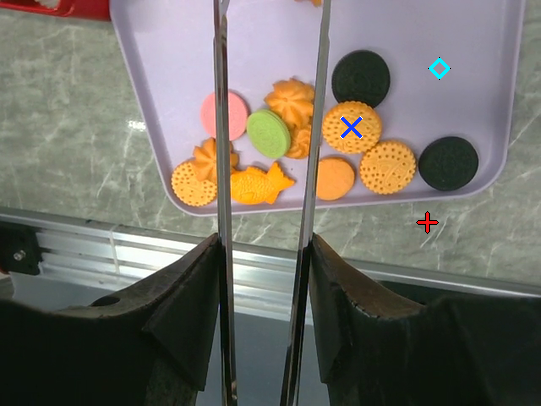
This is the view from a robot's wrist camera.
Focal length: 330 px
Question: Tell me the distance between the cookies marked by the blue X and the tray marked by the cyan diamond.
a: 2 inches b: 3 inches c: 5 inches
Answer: b

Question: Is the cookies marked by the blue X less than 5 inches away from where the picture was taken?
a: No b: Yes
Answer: a

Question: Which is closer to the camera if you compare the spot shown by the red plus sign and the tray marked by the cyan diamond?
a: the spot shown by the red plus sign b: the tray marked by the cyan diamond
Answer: b

